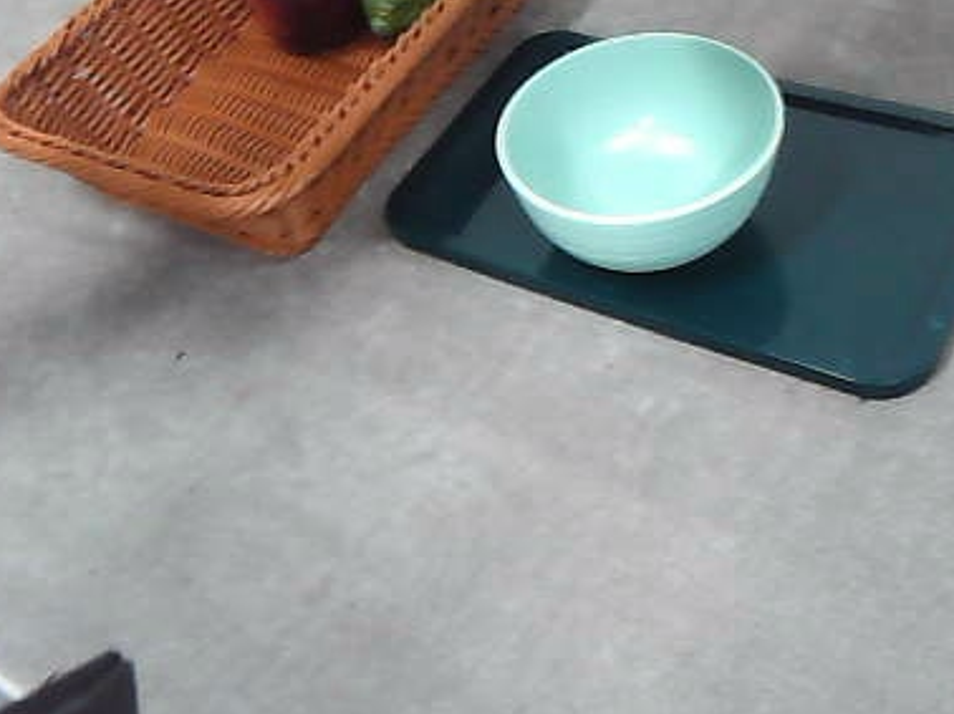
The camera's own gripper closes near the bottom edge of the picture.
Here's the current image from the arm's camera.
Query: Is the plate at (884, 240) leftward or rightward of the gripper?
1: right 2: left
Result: 1
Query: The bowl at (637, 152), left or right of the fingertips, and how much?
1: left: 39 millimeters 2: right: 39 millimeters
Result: 2
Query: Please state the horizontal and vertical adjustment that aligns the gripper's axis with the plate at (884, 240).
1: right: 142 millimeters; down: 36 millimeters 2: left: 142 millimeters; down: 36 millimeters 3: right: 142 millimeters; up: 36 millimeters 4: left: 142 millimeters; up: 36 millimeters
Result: 1
